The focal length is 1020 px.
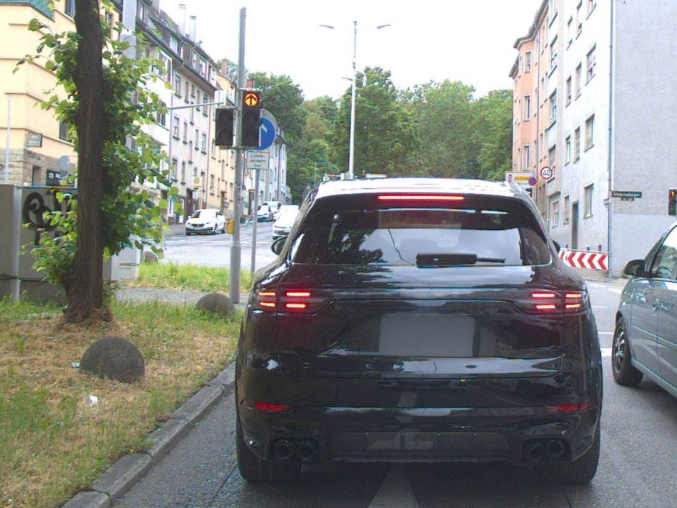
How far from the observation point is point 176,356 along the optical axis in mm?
9401

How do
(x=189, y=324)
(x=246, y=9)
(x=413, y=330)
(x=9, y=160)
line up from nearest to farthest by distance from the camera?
(x=413, y=330) → (x=189, y=324) → (x=246, y=9) → (x=9, y=160)

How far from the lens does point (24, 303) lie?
450 inches

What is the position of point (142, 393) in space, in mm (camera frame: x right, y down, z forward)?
(-1437, 975, 7730)

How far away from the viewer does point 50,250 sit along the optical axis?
10.3 m

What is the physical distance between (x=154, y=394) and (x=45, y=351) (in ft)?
6.84

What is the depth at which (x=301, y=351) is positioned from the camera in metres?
5.03

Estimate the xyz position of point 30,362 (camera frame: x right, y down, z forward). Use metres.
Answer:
(-2.42, 0.81, 8.33)

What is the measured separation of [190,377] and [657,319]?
12.4 feet

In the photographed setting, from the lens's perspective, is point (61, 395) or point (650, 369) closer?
point (61, 395)

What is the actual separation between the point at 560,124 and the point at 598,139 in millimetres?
10638

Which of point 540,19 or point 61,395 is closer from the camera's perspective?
point 61,395

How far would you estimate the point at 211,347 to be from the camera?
394 inches

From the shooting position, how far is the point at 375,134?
62113mm

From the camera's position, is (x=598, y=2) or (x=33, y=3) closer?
(x=598, y=2)

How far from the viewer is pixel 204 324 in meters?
11.3

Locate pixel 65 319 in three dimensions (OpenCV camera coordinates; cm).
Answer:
(-268, 61, 1036)

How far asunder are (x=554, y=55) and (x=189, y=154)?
35.8 m

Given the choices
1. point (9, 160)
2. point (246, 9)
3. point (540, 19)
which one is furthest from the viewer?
point (540, 19)

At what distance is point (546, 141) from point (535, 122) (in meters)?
5.37

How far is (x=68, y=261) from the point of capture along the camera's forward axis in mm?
10284

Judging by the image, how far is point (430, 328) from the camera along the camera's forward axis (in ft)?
16.0

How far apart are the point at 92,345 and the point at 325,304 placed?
16.5 ft
